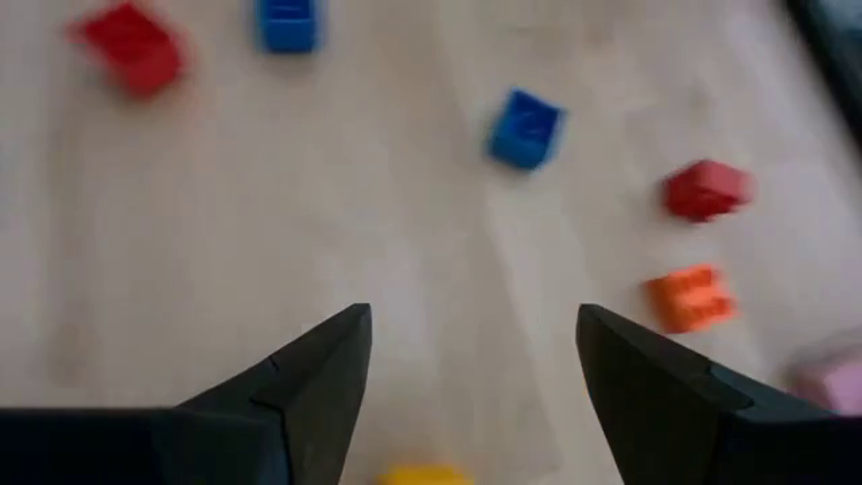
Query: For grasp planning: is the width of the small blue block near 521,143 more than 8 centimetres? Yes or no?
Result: no
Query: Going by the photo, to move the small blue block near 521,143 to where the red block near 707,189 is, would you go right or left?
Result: right
